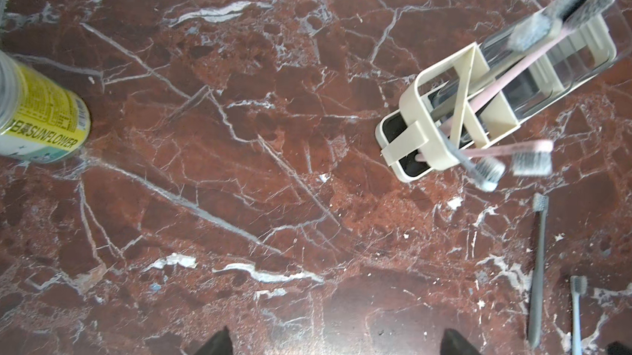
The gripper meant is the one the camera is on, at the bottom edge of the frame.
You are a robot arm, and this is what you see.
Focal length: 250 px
Straight-line range from the fingertips to the grey toothbrush near (540, 201): 14.6 inches.
Straight-line range from the fingertips to the white toothbrush near (578, 281): 15.9 inches.
